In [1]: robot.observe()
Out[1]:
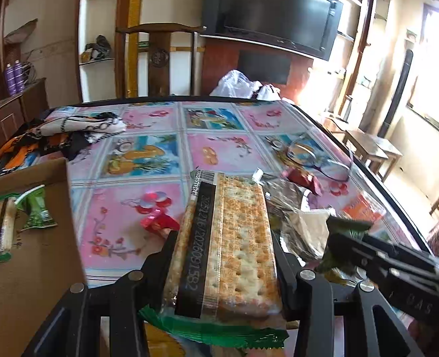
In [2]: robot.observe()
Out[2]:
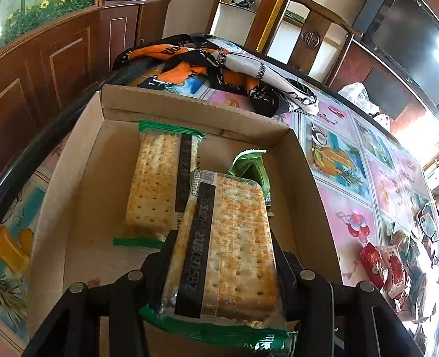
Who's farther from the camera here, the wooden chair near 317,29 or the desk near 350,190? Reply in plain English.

Ranking the wooden chair near 317,29 and the desk near 350,190 by depth, the farther comes out as the wooden chair.

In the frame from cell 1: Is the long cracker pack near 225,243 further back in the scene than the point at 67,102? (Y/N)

N

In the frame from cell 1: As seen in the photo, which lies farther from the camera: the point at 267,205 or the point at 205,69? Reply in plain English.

Of the two, the point at 267,205 and the point at 205,69, the farther is the point at 205,69.

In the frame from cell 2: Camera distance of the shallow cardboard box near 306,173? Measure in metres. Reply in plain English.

Along the camera's viewing axis, the shallow cardboard box near 306,173 is 0.19 meters out.

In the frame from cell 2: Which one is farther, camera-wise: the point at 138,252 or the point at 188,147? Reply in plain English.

Of the two, the point at 138,252 and the point at 188,147, the farther is the point at 188,147.

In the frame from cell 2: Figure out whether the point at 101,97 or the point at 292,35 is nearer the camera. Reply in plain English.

Depth-wise, of the point at 292,35 and the point at 101,97, the nearer is the point at 101,97.

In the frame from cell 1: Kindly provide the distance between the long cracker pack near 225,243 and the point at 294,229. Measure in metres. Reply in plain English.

The vector from the long cracker pack near 225,243 to the point at 294,229 has a length of 0.15 meters.

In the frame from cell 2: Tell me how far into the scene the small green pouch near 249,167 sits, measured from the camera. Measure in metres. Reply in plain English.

Relative to the camera, the small green pouch near 249,167 sits at a depth of 0.17 meters.

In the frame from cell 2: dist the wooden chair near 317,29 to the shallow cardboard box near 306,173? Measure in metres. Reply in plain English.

The wooden chair near 317,29 and the shallow cardboard box near 306,173 sit about 0.95 meters from each other.

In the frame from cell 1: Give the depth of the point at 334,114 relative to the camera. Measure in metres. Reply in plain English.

Looking through the camera, the point at 334,114 is about 2.03 meters away.

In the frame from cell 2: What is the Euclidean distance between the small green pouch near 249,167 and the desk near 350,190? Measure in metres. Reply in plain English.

The 3D distance between the small green pouch near 249,167 and the desk near 350,190 comes to 0.18 meters.

